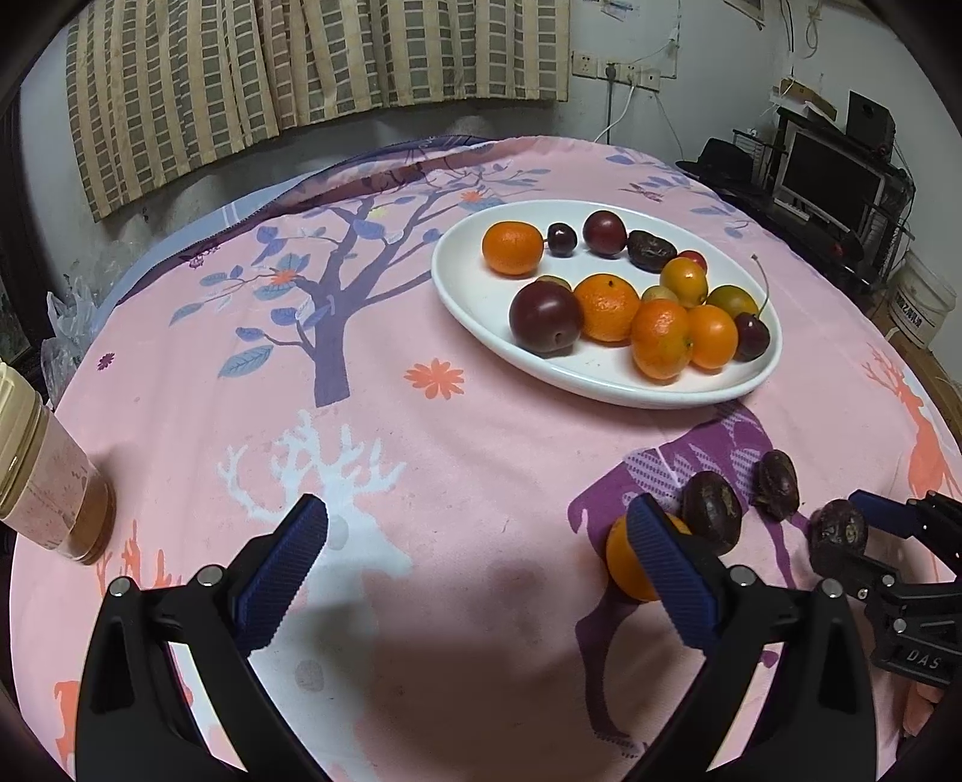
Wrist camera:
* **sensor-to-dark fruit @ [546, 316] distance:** 186 millimeters
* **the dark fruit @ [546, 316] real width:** 40 millimeters
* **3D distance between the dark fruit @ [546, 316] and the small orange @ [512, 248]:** 87 millimeters
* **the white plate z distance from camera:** 248 millimeters
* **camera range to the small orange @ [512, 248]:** 246 millimeters
